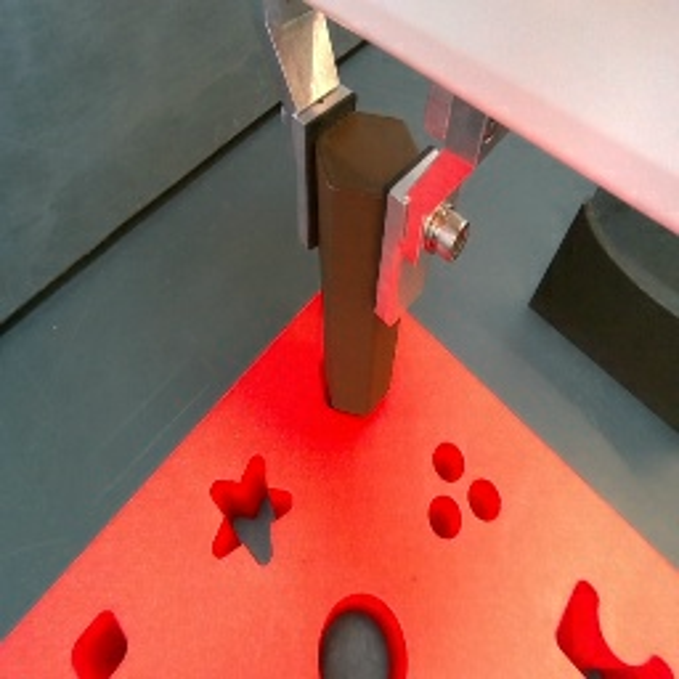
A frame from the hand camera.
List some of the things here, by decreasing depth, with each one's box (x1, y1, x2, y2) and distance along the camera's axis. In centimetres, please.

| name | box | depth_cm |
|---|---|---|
| black curved block | [530, 191, 679, 430] | 24.5 |
| red board with holes | [0, 300, 679, 679] | 20.0 |

